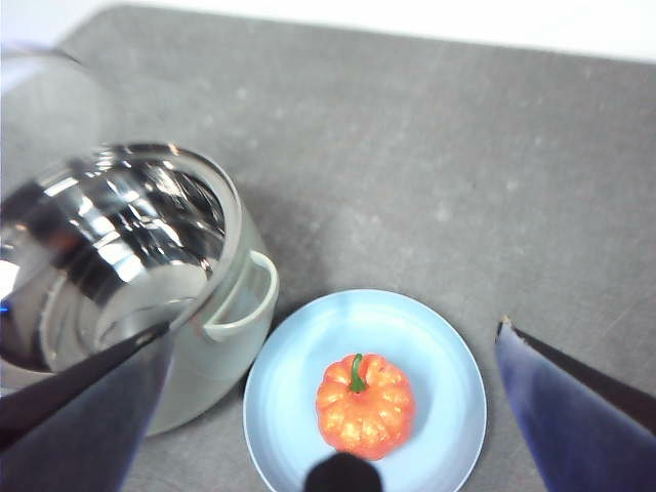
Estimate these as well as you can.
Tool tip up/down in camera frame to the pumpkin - down
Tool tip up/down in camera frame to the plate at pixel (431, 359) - down
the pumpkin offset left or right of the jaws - 22 mm right
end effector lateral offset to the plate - 85 mm right
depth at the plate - 414 mm
